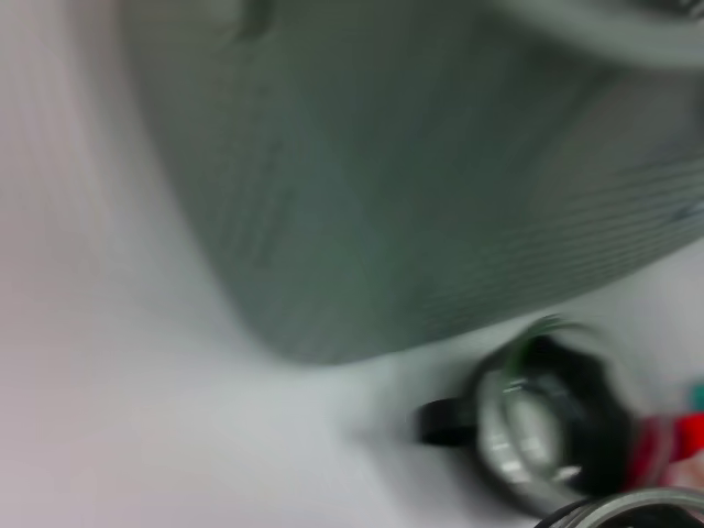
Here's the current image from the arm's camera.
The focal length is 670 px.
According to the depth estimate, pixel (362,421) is 0.262 m from the camera.
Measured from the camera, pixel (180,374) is 0.248 m away.
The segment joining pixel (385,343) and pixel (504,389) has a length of 0.047 m.
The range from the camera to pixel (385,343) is 0.256 m.
